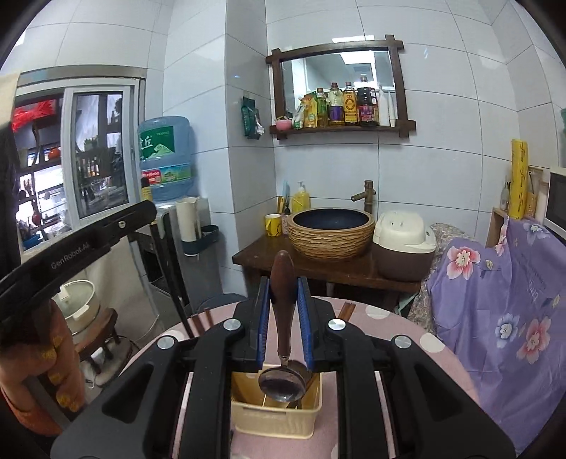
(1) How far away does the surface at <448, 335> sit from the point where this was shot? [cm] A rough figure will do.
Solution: approximately 50 centimetres
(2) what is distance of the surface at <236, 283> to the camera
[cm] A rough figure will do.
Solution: approximately 110 centimetres
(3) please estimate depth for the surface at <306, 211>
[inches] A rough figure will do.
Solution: approximately 41 inches
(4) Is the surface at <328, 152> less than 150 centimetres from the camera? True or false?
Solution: true
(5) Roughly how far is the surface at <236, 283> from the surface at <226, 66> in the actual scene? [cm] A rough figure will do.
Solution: approximately 107 centimetres
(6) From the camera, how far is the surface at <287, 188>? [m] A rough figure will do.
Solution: approximately 1.23 metres
